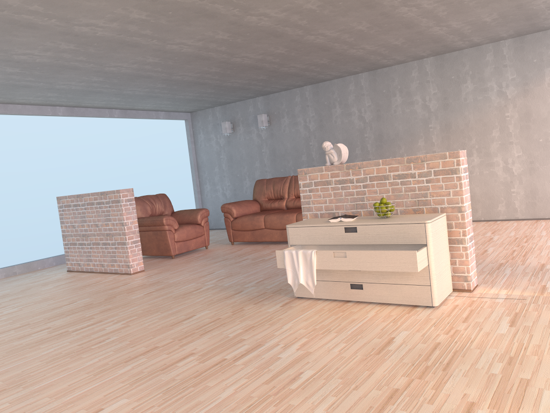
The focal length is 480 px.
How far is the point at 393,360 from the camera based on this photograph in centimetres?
252

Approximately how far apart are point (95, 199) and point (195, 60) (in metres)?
2.17

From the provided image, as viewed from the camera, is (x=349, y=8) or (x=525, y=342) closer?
(x=525, y=342)

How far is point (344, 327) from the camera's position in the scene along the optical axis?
3103mm

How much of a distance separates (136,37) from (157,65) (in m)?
1.13

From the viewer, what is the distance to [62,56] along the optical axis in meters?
4.86

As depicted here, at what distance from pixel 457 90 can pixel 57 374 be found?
6239 millimetres

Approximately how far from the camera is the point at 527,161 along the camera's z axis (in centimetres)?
648

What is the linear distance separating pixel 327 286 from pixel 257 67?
3701 mm

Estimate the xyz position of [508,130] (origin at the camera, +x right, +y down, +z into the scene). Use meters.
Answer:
(3.22, -1.04, 6.56)

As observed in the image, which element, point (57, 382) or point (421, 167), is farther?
point (421, 167)

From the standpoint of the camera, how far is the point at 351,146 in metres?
7.95

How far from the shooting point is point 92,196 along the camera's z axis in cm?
612

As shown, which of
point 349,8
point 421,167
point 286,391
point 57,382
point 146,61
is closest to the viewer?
point 286,391

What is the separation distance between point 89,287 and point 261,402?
373 cm

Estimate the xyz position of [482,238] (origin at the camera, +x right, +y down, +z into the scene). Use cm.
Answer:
(244, 38, 562)

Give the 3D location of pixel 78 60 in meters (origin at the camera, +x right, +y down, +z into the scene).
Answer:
(-2.10, -1.55, 5.08)

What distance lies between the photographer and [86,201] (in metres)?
6.20

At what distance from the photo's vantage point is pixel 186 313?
386cm

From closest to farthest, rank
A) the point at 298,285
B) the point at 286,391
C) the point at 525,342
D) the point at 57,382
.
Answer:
1. the point at 286,391
2. the point at 525,342
3. the point at 57,382
4. the point at 298,285

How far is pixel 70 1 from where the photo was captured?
3.52 metres

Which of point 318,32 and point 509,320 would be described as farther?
point 318,32

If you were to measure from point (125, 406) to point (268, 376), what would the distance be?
2.37 feet
